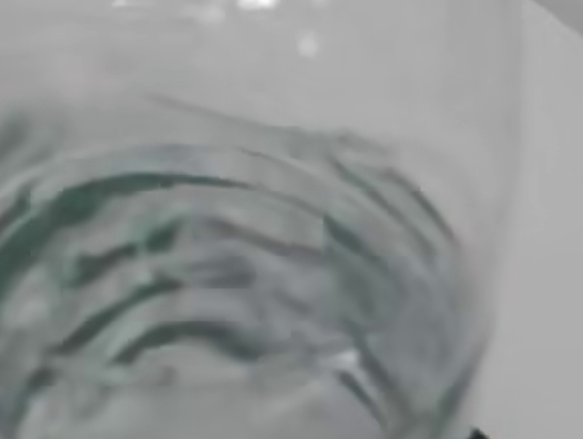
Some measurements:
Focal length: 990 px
how far away is the spot at (x=555, y=1) from the spot at (x=545, y=25)
Use m. Leave out the unit.
=> 0.01
Between the spot at (x=525, y=190) and the spot at (x=527, y=31), how far is it (m)? Leave out the unit.
=> 0.12
Given 0.2 m, is the spot at (x=555, y=1) nearer the camera than that?
=> No
the camera and the spot at (x=527, y=31) more than 0.7 m apart?
=> No
What's the distance to the spot at (x=525, y=190) from the camera position (m)? Leave out the unit.
=> 0.37
Estimate the real-world distance between the spot at (x=569, y=17) and the spot at (x=531, y=303). Use m. Leave out the unit.
=> 0.19
Can you tell me which is farther away, the spot at (x=569, y=17) or the spot at (x=573, y=405)?
=> spot at (x=569, y=17)
